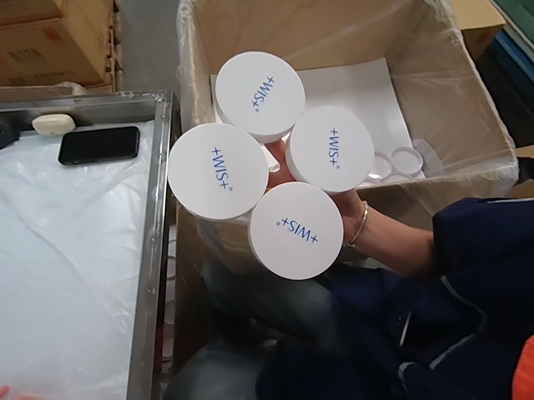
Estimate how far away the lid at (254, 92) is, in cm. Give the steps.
Opposite edges: (259, 51), (259, 143)
True size ≈ 8.1 cm
Size in the image = 143 − 51 = 92 px
Focal length ≈ 250 px
Depth = focal length × true size / size in the image = 250 × 8.1 / 92 = 22.0 cm
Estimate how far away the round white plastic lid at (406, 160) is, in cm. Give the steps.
Opposite edges: (390, 160), (423, 160)
True size ≈ 8.4 cm
Size in the image = 423 − 390 = 33 px
Depth = focal length × true size / size in the image = 250 × 8.4 / 33 = 63.6 cm
